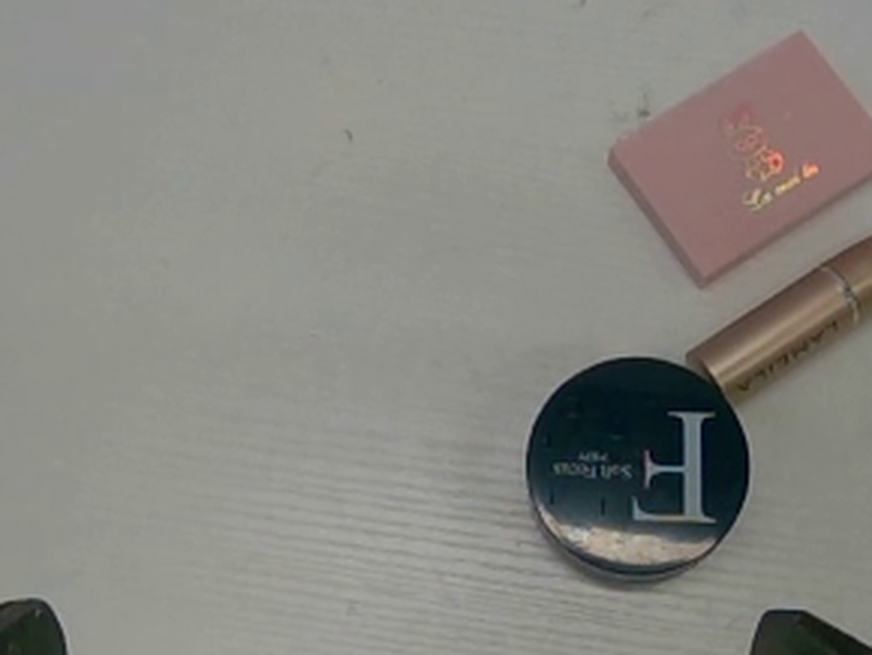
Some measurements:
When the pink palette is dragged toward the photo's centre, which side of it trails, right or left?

right

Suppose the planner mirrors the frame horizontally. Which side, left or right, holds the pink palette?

left

